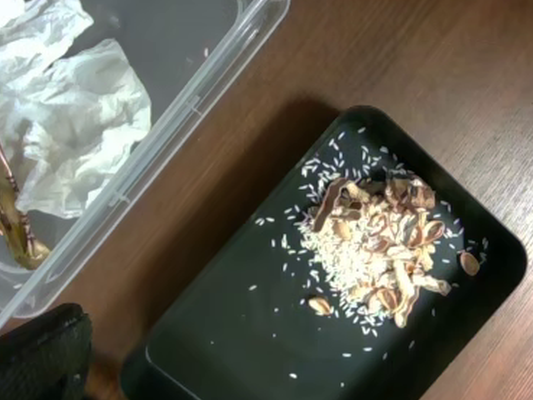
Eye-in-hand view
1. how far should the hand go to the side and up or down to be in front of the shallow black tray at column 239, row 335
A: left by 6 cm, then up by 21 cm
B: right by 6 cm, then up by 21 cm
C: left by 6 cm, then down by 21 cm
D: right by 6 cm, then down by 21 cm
C
